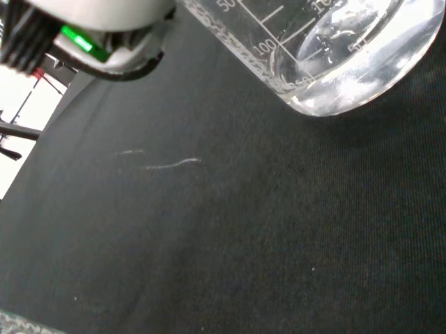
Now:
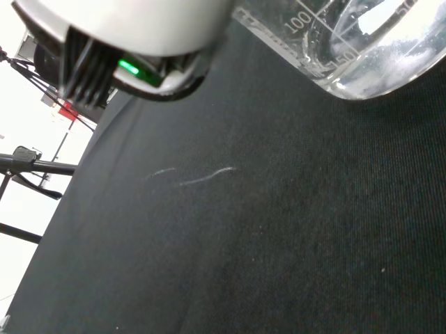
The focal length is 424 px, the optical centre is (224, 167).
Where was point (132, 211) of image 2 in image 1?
[97, 187]
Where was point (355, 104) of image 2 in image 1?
[310, 119]
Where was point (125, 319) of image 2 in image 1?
[84, 290]
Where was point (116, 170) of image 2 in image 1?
[83, 143]
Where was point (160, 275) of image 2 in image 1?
[121, 252]
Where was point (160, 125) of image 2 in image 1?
[131, 104]
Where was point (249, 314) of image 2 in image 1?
[200, 296]
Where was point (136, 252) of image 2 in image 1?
[98, 228]
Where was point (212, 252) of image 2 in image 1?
[171, 236]
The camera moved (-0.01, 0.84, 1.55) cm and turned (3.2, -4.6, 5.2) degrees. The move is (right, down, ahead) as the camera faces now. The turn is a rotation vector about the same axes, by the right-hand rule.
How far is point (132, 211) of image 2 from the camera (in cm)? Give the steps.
Same point in image 1: (97, 187)
Lens distortion: small
With the camera's turn undone = (97, 187) rotated by (-3.2, 4.6, -5.2) degrees = (136, 220)
Shift in y = 220 − 211 = 9 px, too small to triangulate
Depth by eye ≈ 30.4 cm
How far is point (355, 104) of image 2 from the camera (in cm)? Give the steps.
Same point in image 1: (310, 119)
Lens distortion: small
With the camera's turn undone = (310, 119) rotated by (-3.2, 4.6, -5.2) degrees = (342, 133)
Shift in y = 133 − 104 = 29 px
Pixels from centre = 133 − 167 = -34 px
Depth = (focal length × move down − pixels from centre × move ahead) ÷ shift = (424 × 0.84 − (-34) × 1.55) ÷ 29 = (356.16 − (-52.7)) ÷ 29 = 408.86 ÷ 29 = 14.1 cm
